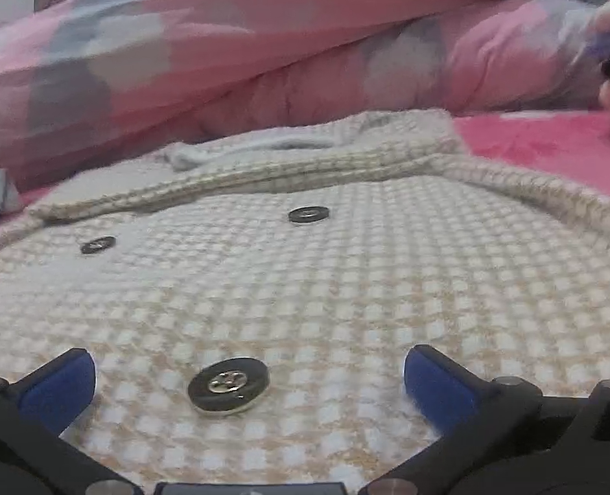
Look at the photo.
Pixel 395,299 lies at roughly 19.1cm from the camera.
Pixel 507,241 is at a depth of 23.2cm.
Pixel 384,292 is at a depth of 19.5cm.
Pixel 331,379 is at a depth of 15.0cm.
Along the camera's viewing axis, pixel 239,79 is 67.2cm out.
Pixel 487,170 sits 32.7cm from the camera.
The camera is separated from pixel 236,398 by 14.2cm.
